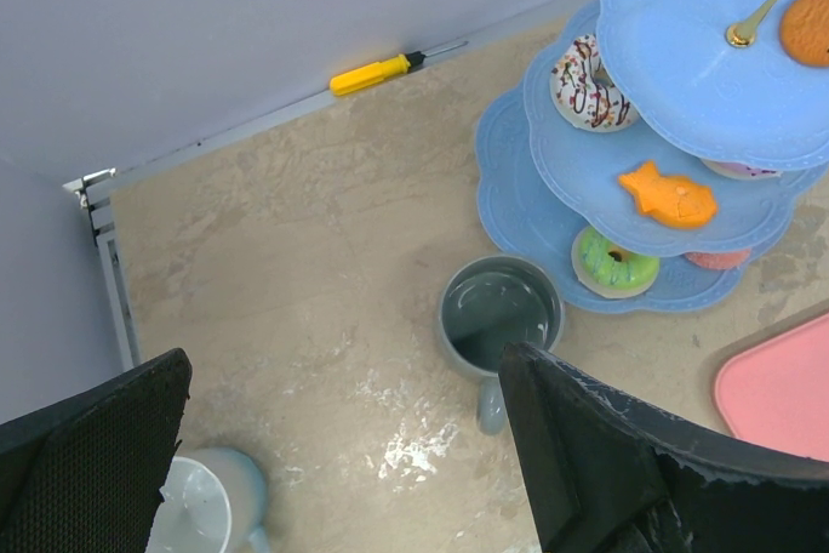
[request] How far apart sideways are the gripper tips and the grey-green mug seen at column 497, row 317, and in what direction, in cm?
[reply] 10.8 cm right.
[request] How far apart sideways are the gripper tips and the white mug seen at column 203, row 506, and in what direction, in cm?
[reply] 14.7 cm left.
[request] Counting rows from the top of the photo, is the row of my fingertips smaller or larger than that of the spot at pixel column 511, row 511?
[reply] Smaller.
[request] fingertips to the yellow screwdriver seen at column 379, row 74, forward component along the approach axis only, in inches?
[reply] Approx. 16.6 in.
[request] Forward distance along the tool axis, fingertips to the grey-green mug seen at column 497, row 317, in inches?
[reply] Approx. 7.4 in.
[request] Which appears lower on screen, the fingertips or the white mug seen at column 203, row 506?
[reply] The white mug seen at column 203, row 506.
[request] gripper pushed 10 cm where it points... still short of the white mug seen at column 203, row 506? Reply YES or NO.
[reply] NO.
